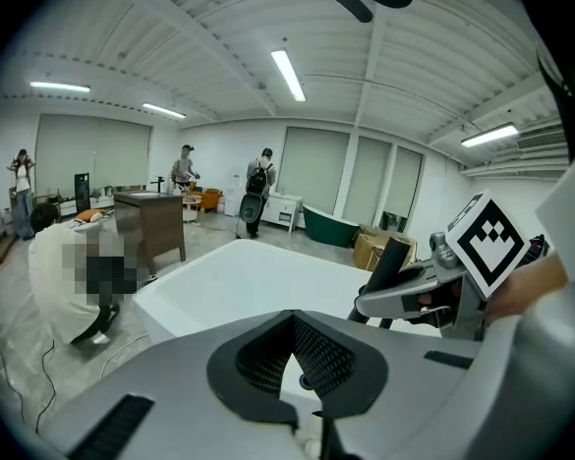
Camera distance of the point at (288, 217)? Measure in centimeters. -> It's about 336.3 centimeters away.
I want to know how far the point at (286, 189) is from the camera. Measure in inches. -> The camera is 148.8 inches from the point at (286, 189).
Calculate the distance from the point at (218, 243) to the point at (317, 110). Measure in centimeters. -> My estimate is 347.8 centimeters.
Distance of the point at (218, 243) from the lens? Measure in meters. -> Roughly 2.226 meters from the viewpoint.
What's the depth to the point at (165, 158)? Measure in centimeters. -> About 398.1 centimeters from the camera.
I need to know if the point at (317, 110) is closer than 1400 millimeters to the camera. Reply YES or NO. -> NO.
